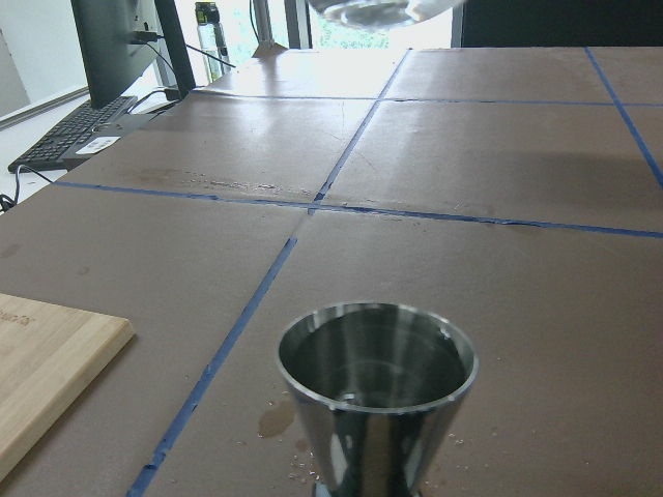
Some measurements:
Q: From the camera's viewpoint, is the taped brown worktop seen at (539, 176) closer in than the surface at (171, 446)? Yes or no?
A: No
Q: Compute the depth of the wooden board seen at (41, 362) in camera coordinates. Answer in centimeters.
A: Close to 37.4cm.
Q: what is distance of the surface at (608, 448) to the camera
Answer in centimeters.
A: It's 30.1cm away.
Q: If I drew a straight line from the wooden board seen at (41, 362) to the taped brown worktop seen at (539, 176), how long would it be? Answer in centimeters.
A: Straight line: 56.5cm.
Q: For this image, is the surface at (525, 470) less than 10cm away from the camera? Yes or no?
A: No
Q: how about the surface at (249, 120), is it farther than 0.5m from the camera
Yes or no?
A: Yes
